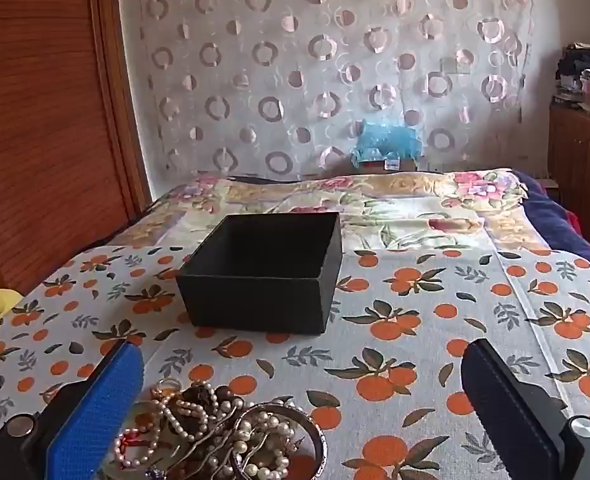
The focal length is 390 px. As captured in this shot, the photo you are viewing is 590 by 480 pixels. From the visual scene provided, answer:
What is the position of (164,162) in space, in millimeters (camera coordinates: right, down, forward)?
(-831, -492, 2366)

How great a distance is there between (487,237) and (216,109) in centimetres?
171.5

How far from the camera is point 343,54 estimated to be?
6.330ft

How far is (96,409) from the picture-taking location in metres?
0.080

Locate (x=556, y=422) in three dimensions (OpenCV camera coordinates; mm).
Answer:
(55, 39, 62)

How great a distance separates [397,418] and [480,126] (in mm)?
2061

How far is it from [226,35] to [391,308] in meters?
2.083

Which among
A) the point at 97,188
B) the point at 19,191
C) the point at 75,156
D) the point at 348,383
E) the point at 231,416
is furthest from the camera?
the point at 97,188

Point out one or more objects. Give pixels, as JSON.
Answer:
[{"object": "silver bangle", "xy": [305, 449]}]

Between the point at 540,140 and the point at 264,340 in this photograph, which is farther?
the point at 540,140

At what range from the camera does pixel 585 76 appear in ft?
4.357

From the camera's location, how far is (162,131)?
2.281 m

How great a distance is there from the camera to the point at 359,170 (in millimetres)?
1985

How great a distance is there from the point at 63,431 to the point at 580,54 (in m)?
2.273

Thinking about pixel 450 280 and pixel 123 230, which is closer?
pixel 450 280

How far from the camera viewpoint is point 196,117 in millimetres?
2210

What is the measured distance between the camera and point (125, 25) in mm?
2004

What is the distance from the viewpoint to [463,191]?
4.294 feet
